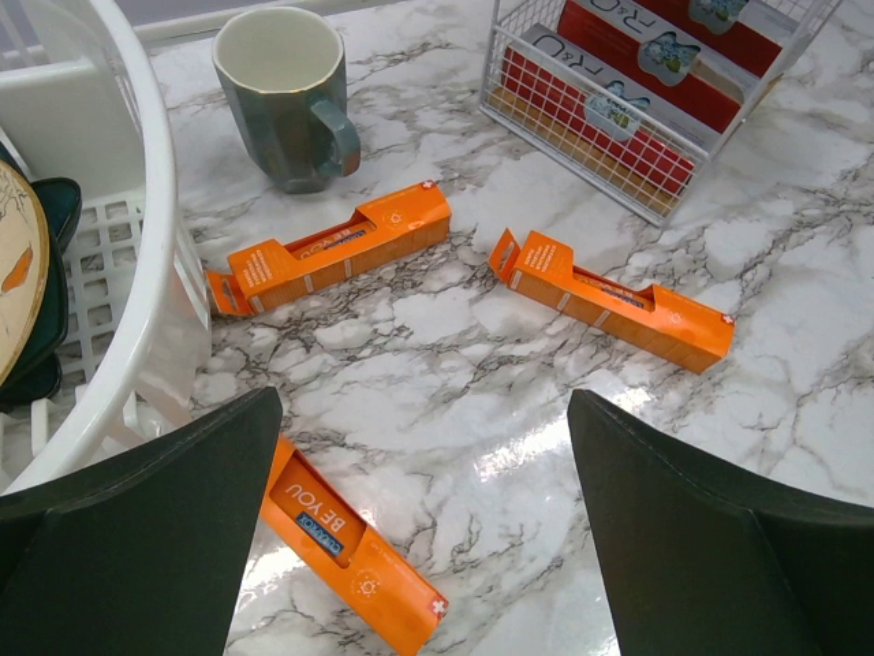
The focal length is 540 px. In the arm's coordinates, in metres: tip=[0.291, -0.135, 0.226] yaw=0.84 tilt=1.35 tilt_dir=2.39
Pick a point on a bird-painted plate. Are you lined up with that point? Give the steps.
Bird-painted plate: at (22, 219)
Going straight down, the gripper lands at: (406, 516)
Error right in the picture ≈ -0.229 m
Error up in the picture ≈ 0.151 m
Picture right, in the arm's axes = (cos(yaw), sin(yaw)) = (cos(0.84), sin(0.84)) = (0.667, 0.745)
Picture up, in the arm's axes = (-sin(yaw), cos(yaw)) = (-0.745, 0.667)
Move = error right · picture right + error up · picture up = -0.229 · (0.667, 0.745) + 0.151 · (-0.745, 0.667) = (-0.265, -0.070) m
Goal = tip + move = (0.291, -0.135) + (-0.265, -0.070) = (0.026, -0.205) m
Distance to move = √((-0.265)² + (-0.070)²) = 0.274 m
Lined up (within 0.02 m)? 0.274 ≥ 0.02, so no
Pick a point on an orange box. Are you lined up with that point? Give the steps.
Orange box: at (657, 320)
Going straight down, the gripper lands at: (406, 516)
Error right in the picture ≈ 0.170 m
Error up in the picture ≈ 0.125 m
Picture right, in the arm's axes = (cos(yaw), sin(yaw)) = (cos(0.84), sin(0.84)) = (0.667, 0.745)
Picture up, in the arm's axes = (-sin(yaw), cos(yaw)) = (-0.745, 0.667)
Move = error right · picture right + error up · picture up = 0.170 · (0.667, 0.745) + 0.125 · (-0.745, 0.667) = (0.020, 0.210) m
Goal = tip + move = (0.291, -0.135) + (0.020, 0.210) = (0.311, 0.075) m
Distance to move = √(0.020² + 0.210²) = 0.211 m
Lined up (within 0.02 m)? 0.211 ≥ 0.02, so no
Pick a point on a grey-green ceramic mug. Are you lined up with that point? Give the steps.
Grey-green ceramic mug: at (277, 55)
Going straight down, the gripper lands at: (406, 516)
Error right in the picture ≈ -0.098 m
Error up in the picture ≈ 0.289 m
Picture right, in the arm's axes = (cos(yaw), sin(yaw)) = (cos(0.84), sin(0.84)) = (0.667, 0.745)
Picture up, in the arm's axes = (-sin(yaw), cos(yaw)) = (-0.745, 0.667)
Move = error right · picture right + error up · picture up = -0.098 · (0.667, 0.745) + 0.289 · (-0.745, 0.667) = (-0.281, 0.120) m
Goal = tip + move = (0.291, -0.135) + (-0.281, 0.120) = (0.010, -0.015) m
Distance to move = √((-0.281)² + 0.120²) = 0.306 m
Lined up (within 0.02 m)? 0.306 ≥ 0.02, so no
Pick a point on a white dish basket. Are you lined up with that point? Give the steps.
White dish basket: at (83, 115)
Going straight down, the gripper lands at: (406, 516)
Error right in the picture ≈ -0.221 m
Error up in the picture ≈ 0.239 m
Picture right, in the arm's axes = (cos(yaw), sin(yaw)) = (cos(0.84), sin(0.84)) = (0.667, 0.745)
Picture up, in the arm's axes = (-sin(yaw), cos(yaw)) = (-0.745, 0.667)
Move = error right · picture right + error up · picture up = -0.221 · (0.667, 0.745) + 0.239 · (-0.745, 0.667) = (-0.325, -0.005) m
Goal = tip + move = (0.291, -0.135) + (-0.325, -0.005) = (-0.034, -0.140) m
Distance to move = √((-0.325)² + (-0.005)²) = 0.325 m
Lined up (within 0.02 m)? 0.325 ≥ 0.02, so no
